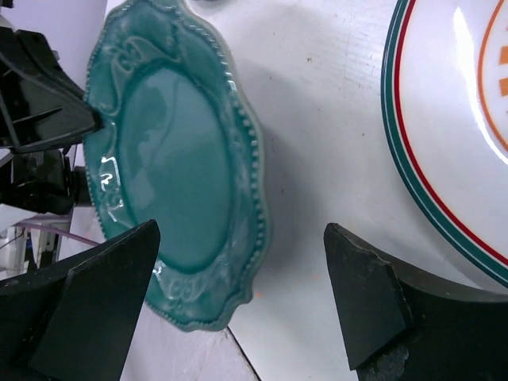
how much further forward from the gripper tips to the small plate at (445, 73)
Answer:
~2.0in
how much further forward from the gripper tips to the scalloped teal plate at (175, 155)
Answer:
~2.2in
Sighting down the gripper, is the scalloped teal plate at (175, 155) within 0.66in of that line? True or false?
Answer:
False
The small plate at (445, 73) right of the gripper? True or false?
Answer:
True
